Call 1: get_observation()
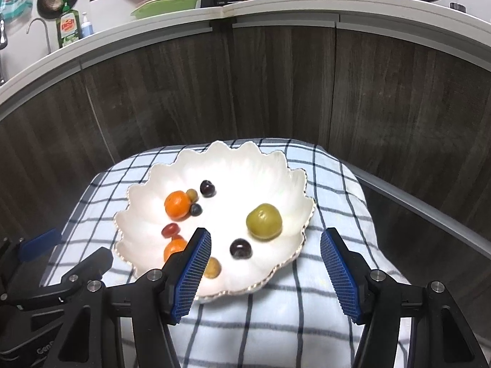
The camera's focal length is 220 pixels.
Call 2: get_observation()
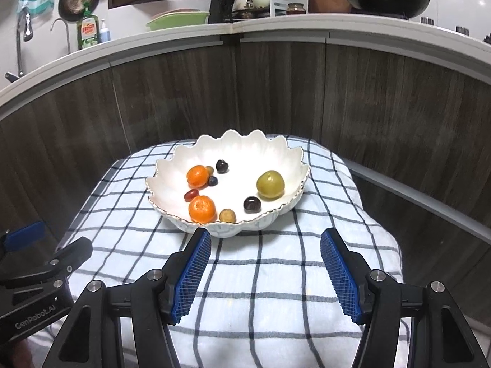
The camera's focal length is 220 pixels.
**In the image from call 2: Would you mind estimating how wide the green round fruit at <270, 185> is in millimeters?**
About 47mm.

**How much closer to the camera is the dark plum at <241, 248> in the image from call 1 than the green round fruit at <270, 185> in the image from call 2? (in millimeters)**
97mm.

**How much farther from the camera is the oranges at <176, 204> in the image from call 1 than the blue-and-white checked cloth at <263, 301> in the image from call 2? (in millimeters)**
88mm.

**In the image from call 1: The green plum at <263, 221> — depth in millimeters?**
About 277mm.

